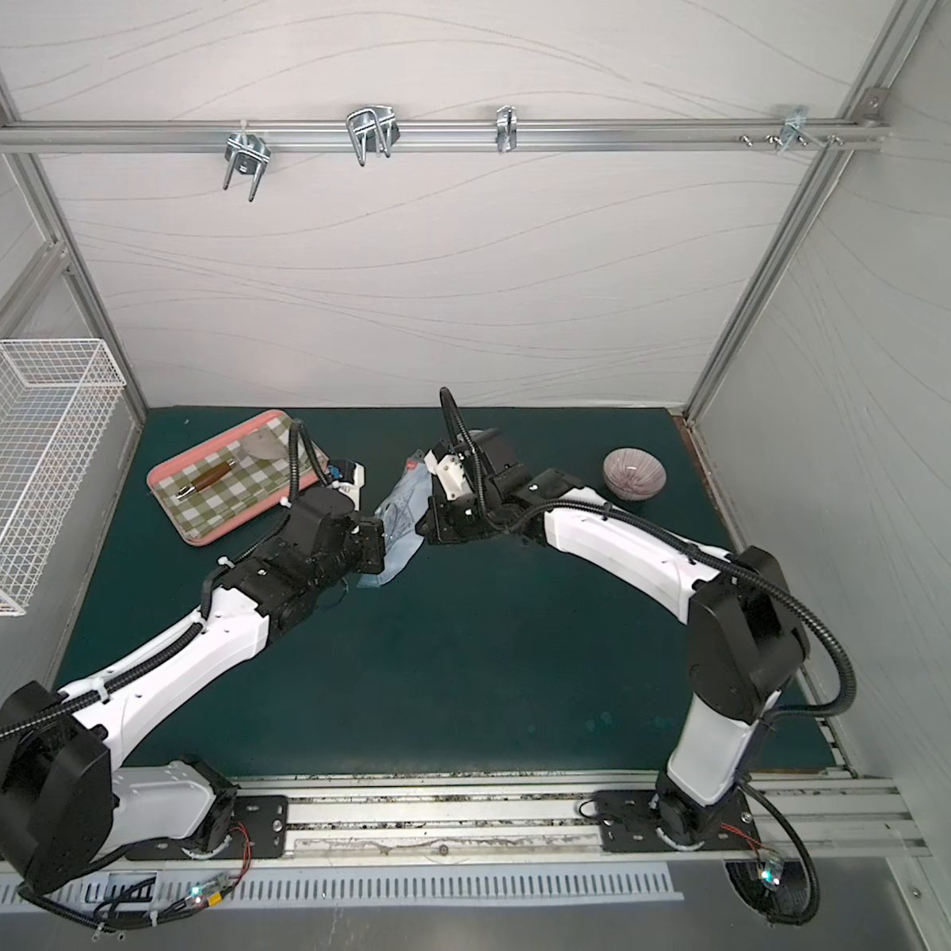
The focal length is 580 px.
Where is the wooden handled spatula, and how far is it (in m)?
(261, 442), 1.157 m
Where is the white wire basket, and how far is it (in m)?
(12, 429), 0.770 m
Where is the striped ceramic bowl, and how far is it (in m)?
(632, 474), 1.116 m
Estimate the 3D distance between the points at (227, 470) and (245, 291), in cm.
33.3
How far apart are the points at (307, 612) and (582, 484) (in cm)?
33.3
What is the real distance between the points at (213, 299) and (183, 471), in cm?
33.0
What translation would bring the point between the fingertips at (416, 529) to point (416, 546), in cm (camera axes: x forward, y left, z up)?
-2.4, 0.1, -2.2
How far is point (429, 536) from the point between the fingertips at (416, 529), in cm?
9.6
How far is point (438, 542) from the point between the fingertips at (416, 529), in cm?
11.2
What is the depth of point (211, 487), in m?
1.10
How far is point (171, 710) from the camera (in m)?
0.50
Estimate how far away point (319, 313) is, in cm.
109.1
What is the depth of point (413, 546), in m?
0.87
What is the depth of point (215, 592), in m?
0.57
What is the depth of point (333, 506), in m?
0.63
